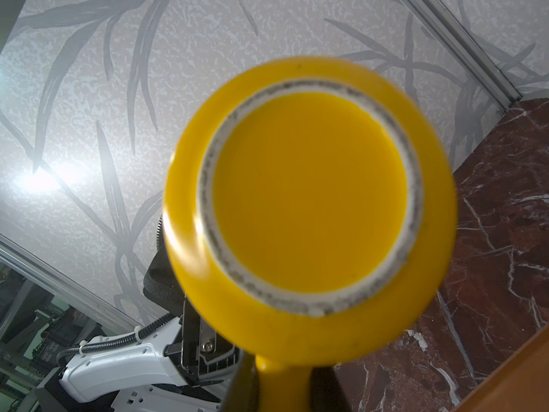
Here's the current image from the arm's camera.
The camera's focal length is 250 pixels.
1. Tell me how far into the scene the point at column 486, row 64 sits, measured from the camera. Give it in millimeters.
About 541 mm from the camera.
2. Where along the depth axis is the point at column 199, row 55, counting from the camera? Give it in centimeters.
Somewhere near 56 cm.
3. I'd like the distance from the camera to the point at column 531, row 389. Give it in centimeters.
The camera is 27 cm from the point at column 531, row 389.
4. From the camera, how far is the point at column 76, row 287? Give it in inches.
Depth: 27 in.
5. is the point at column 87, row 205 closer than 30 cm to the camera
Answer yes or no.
No
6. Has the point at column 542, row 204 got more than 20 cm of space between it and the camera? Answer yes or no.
Yes
